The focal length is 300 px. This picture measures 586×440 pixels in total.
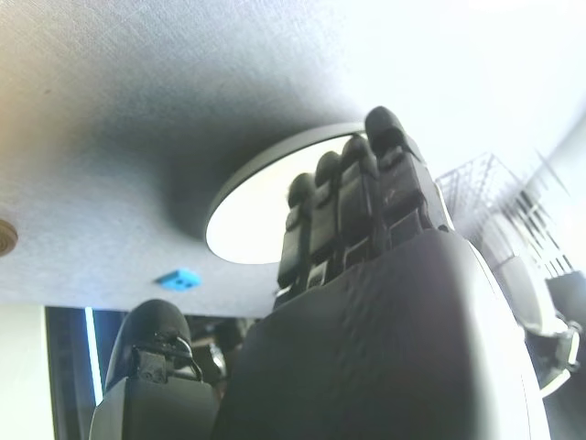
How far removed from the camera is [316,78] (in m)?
0.167

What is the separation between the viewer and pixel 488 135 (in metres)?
0.316

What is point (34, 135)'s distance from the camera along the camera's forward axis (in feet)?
0.433

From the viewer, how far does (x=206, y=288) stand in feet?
1.255

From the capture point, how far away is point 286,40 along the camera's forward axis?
141 millimetres

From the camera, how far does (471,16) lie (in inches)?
6.76

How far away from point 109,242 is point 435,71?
10.34 inches

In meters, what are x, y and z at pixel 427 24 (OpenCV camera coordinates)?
(0.062, -0.116, 0.165)

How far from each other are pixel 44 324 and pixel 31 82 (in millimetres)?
487

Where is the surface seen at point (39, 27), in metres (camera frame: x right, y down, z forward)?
(-0.094, -0.071, 0.099)

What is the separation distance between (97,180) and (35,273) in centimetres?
11.7

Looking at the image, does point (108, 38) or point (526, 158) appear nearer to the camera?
point (108, 38)

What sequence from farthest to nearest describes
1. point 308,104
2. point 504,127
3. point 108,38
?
point 504,127 → point 308,104 → point 108,38

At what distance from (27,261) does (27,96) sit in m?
0.145

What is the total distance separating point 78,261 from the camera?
0.231m

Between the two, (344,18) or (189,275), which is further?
(189,275)

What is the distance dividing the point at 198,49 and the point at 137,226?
0.144 meters

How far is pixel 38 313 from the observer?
0.447 m

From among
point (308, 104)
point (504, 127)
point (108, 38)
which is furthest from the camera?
point (504, 127)

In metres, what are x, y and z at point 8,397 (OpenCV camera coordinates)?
(-0.395, 0.211, 0.375)

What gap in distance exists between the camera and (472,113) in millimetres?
268

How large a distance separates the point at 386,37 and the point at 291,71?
0.182ft

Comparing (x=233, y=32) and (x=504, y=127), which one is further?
(x=504, y=127)
